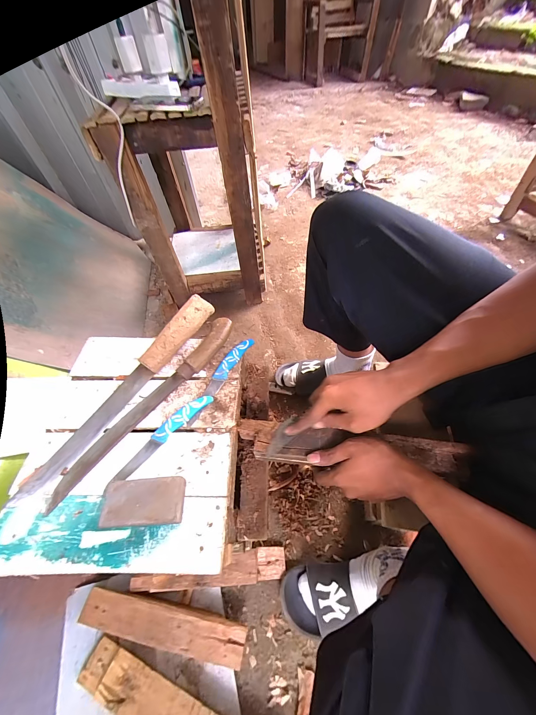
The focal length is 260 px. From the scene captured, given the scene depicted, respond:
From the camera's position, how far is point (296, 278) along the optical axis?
1.135 meters

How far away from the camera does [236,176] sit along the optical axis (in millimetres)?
648

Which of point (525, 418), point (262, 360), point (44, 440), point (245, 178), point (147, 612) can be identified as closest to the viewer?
point (525, 418)

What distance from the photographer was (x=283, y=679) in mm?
466

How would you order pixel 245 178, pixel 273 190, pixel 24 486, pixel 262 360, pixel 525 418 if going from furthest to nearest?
pixel 273 190 > pixel 262 360 > pixel 245 178 > pixel 24 486 > pixel 525 418

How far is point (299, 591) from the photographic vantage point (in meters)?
0.524

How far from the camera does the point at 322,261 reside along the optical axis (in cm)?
41.4

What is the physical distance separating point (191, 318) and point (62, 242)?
797 millimetres

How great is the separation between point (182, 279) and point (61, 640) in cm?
88.0

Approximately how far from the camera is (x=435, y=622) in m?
0.209

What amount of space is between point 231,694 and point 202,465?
45.3 cm

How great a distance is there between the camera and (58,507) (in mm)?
328

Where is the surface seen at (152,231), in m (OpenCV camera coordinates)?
(-0.329, -0.357, 0.739)

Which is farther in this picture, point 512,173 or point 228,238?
point 512,173

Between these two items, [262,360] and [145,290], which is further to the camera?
[145,290]

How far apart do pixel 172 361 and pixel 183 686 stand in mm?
568

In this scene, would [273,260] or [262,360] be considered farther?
[273,260]

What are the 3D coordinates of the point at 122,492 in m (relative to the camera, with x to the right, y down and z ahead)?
(-0.175, 0.163, 0.314)

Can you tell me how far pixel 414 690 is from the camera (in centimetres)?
17.5

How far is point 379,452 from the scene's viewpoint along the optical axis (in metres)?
0.334

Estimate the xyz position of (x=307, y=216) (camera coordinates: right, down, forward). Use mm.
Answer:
(230, -830, 1532)

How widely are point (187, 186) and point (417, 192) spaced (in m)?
1.539

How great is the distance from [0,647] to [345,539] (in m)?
0.628
